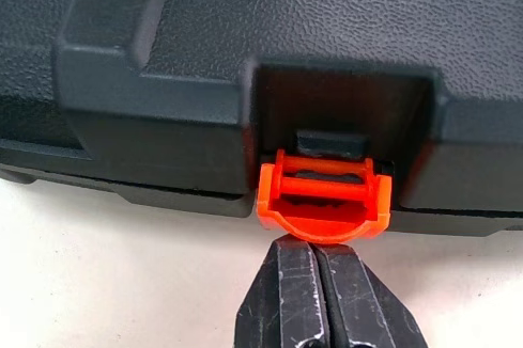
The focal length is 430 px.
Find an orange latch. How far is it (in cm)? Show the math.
Pixel: (324, 211)
Edges: (259, 192), (390, 206)
Size in pixels = sqrt((390 - 259)^2 + (206 - 192)^2) = 132 px
True size ≈ 2.6 cm
Depth = focal length * true size / size in pixels = 430 * 2.6 / 132 = 8.5 cm
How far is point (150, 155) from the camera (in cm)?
8.9
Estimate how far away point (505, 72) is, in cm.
7.3
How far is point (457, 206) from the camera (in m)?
0.098
